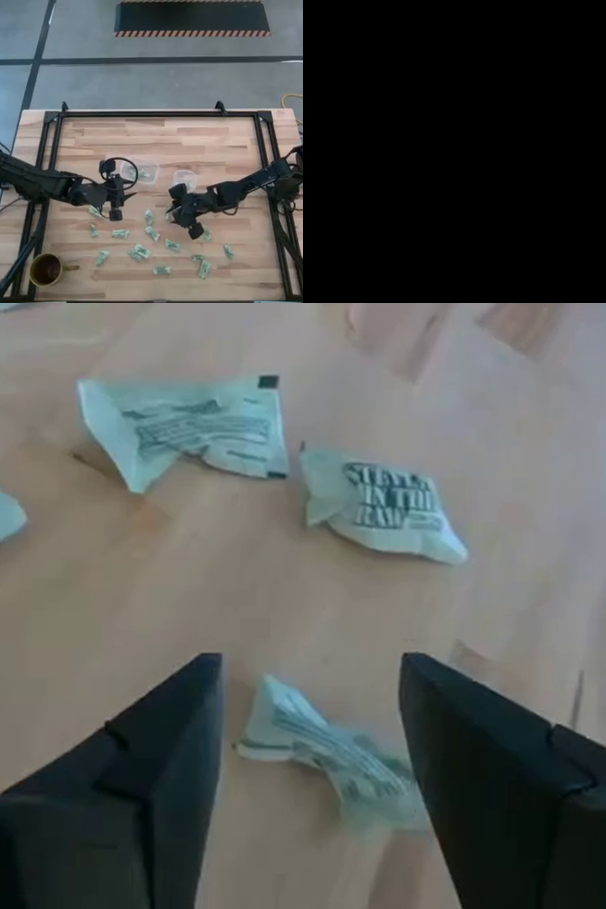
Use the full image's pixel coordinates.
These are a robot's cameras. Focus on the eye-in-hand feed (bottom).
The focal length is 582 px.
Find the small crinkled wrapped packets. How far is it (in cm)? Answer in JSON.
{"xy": [379, 503], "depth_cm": 16.1}
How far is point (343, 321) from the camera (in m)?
0.200
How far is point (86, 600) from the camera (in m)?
0.140
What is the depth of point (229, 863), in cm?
13.0
